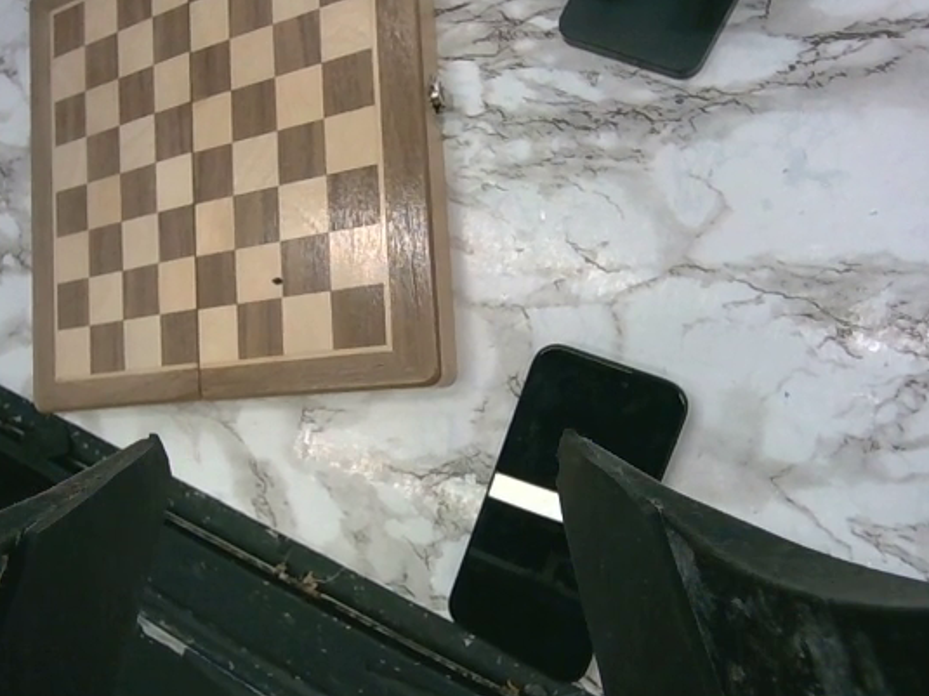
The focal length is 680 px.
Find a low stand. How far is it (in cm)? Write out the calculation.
Location: (648, 6)
Opposite edges: (565, 11), (730, 11)
Span in pixels = 730 − 565 = 165 px
Physical span ≈ 7.2 cm
Distance from the camera = focal length × physical span ÷ span in pixels = 680 × 7.2 ÷ 165 = 29.7 cm
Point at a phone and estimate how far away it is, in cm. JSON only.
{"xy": [513, 596], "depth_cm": 32.2}
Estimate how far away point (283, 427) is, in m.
0.39
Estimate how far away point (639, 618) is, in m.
0.10
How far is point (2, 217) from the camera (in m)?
0.51
